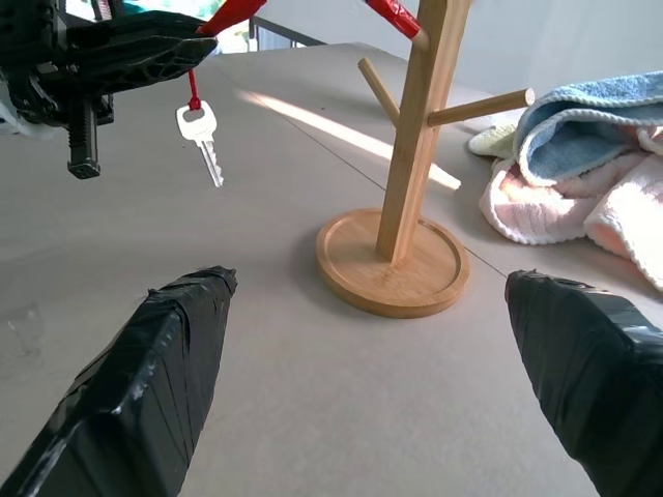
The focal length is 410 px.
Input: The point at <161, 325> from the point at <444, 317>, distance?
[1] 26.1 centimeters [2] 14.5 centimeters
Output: 1
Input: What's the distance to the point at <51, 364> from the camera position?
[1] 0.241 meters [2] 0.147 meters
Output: 1
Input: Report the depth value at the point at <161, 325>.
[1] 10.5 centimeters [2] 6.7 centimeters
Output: 2
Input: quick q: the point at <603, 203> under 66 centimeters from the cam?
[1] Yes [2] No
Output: 1
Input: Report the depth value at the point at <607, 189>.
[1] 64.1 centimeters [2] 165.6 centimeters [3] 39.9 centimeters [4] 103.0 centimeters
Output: 3
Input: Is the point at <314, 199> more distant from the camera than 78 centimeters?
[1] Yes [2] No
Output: 2
